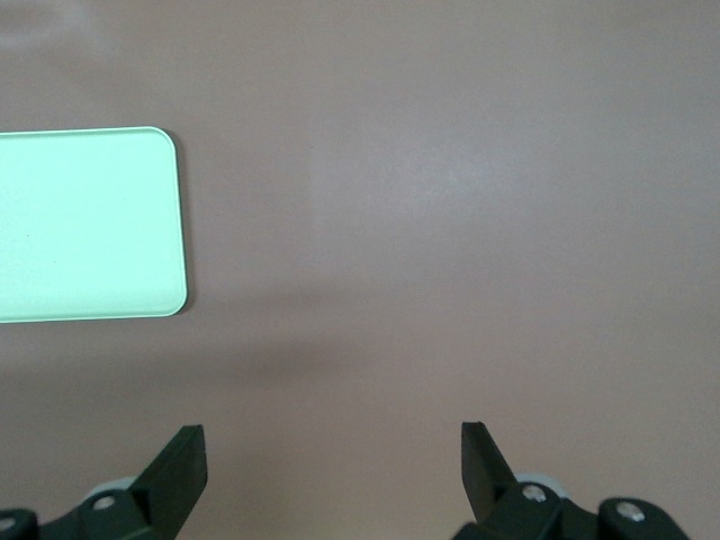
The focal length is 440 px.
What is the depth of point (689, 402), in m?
0.64
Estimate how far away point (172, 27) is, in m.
0.59
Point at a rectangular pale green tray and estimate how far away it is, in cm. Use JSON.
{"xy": [91, 227], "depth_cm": 61.6}
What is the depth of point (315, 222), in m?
0.62
